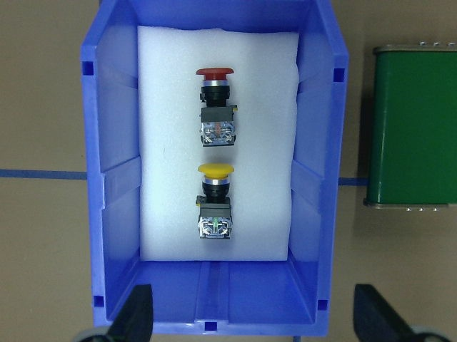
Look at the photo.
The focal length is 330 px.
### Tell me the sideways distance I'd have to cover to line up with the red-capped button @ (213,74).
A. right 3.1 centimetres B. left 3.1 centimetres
B

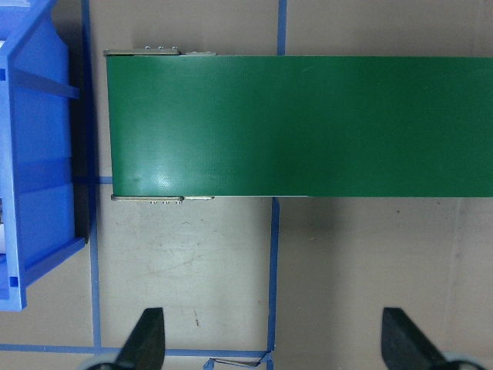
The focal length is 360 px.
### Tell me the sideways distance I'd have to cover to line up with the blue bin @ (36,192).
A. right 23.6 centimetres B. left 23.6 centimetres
B

